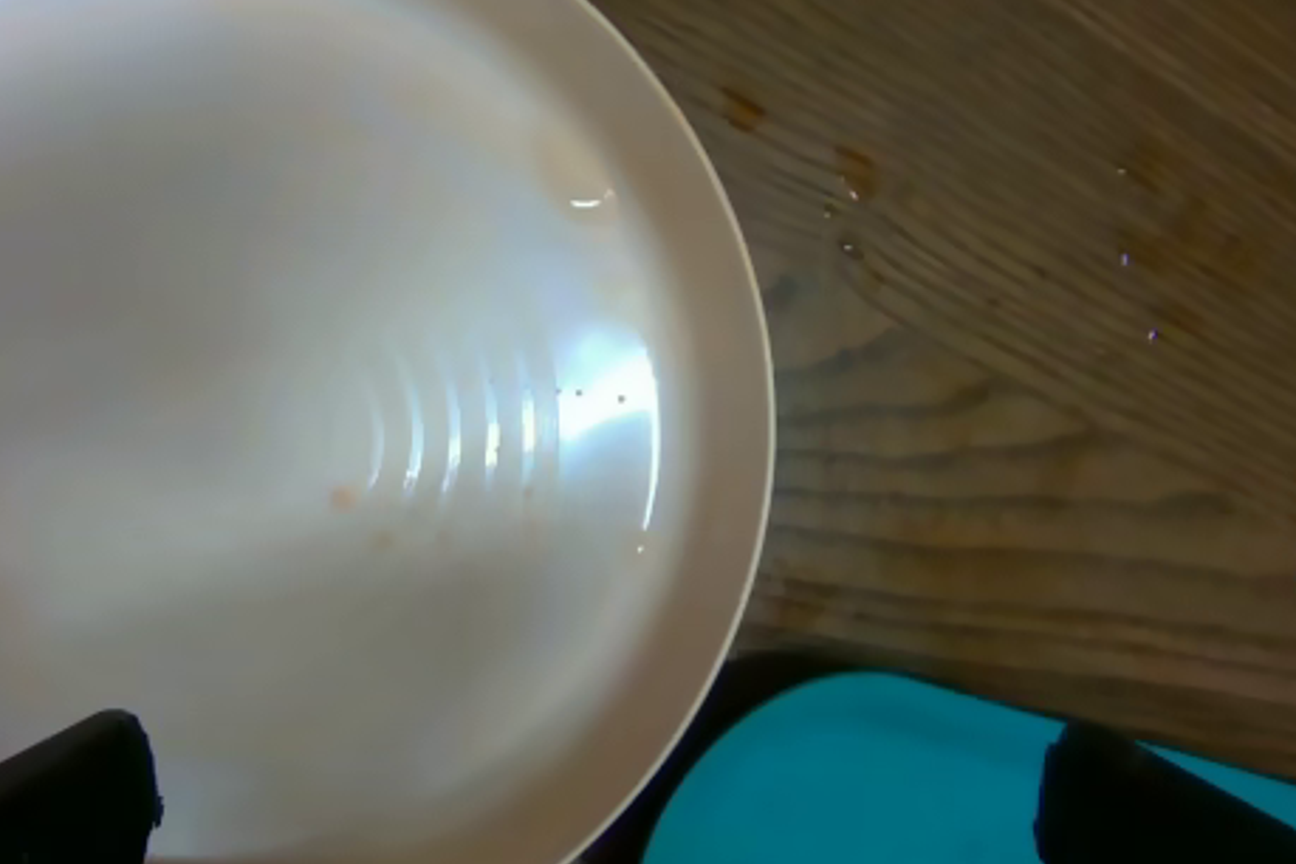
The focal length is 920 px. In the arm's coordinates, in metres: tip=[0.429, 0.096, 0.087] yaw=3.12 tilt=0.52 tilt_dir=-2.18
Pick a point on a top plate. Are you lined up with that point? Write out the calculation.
Top plate: pixel (227, 376)
Where the gripper would land: (453, 593)
Error right in the picture ≈ -0.042 m
Error up in the picture ≈ 0.041 m
Picture right, in the arm's axes = (cos(yaw), sin(yaw)) = (cos(3.12), sin(3.12)) = (-1.000, 0.022)
Picture up, in the arm's axes = (-sin(yaw), cos(yaw)) = (-0.022, -1.000)
Move = error right × picture right + error up × picture up = -0.042 × (-1.000, 0.022) + 0.041 × (-0.022, -1.000) = (0.041, -0.042) m
New position = tip + move = (0.429, 0.096) + (0.041, -0.042) = (0.470, 0.054) m
Distance to move = √(0.041² + (-0.042)²) = 0.059 m
Lined up (within 0.02 m)? 0.059 ≥ 0.02, so no
